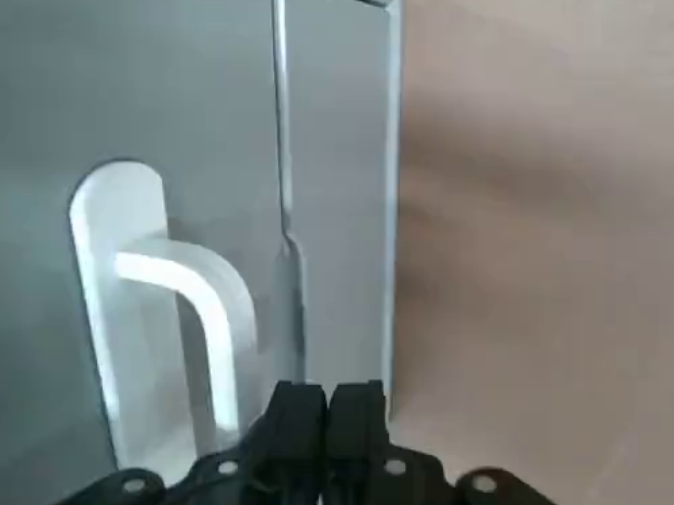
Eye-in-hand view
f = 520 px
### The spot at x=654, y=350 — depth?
About 34.3 cm from the camera.

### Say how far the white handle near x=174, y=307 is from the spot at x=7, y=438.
Roughly 5.1 cm.

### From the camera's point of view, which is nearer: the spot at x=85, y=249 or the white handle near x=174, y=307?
The spot at x=85, y=249.

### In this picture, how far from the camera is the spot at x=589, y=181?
32.3 cm or so.

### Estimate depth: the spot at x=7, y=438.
The camera is 12.0 cm from the spot at x=7, y=438.

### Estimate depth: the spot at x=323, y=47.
The spot at x=323, y=47 sits about 23.4 cm away.

